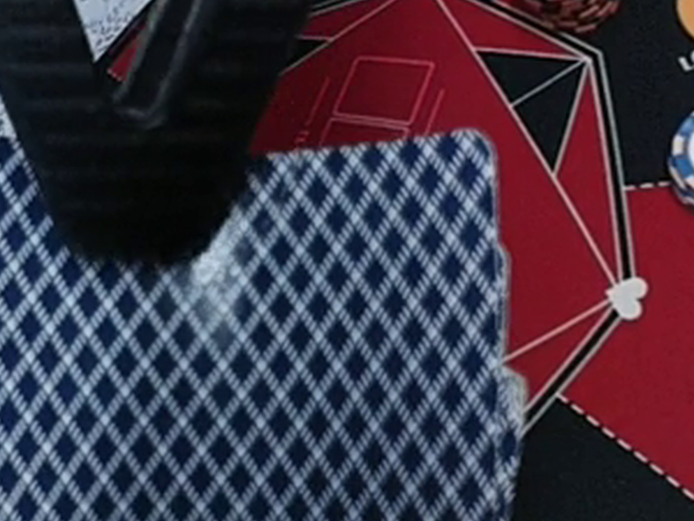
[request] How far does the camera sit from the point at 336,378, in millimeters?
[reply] I'd estimate 74 millimeters.
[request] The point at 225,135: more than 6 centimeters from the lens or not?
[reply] Yes
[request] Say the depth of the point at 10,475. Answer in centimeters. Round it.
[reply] The depth is 7 centimeters.
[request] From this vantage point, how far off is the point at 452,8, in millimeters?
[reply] Looks like 383 millimeters.
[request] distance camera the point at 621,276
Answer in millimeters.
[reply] Estimated at 294 millimeters.
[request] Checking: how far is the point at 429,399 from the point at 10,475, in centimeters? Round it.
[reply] Looks like 4 centimeters.
